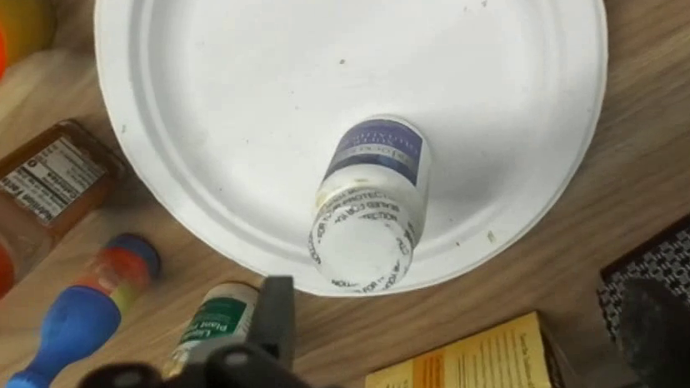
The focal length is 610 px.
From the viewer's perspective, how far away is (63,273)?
37.2 centimetres

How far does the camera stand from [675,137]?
10.81 inches

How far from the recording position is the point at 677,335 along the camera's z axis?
132 mm

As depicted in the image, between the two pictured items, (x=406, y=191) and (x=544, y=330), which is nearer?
(x=406, y=191)

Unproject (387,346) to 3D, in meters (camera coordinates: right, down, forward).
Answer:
(0.026, 0.091, 0.361)

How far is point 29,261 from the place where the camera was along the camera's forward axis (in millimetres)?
259

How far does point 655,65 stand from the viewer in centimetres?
26.1

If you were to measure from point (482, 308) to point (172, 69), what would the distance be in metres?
0.204

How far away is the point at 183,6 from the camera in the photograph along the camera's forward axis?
27.3 cm

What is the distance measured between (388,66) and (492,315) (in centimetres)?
15.3

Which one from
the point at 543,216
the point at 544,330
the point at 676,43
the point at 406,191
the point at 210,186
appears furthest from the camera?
the point at 544,330

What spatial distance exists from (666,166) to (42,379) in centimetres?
29.5

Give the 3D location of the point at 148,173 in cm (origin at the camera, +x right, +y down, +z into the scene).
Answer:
(-9.7, -1.0, 30.2)

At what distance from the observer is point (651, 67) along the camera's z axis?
0.860ft

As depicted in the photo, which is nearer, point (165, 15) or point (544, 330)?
point (165, 15)

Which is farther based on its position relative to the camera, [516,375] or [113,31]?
[516,375]

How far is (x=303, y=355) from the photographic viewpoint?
0.375 meters

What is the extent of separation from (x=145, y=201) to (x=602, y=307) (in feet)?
0.802

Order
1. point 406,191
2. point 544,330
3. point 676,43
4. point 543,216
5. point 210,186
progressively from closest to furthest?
point 406,191 → point 676,43 → point 543,216 → point 210,186 → point 544,330

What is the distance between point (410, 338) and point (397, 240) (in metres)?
0.149

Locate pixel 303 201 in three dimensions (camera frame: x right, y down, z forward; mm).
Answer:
(-21, 4, 310)

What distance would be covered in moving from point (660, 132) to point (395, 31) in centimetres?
12.7

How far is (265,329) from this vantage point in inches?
4.99
